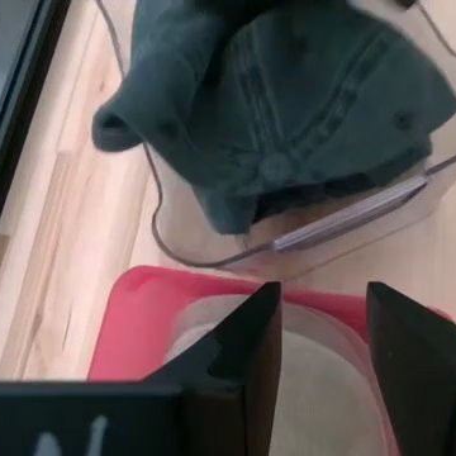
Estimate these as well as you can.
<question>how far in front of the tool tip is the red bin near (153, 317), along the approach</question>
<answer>0.150 m.</answer>
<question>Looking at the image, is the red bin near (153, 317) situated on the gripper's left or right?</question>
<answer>Left.</answer>
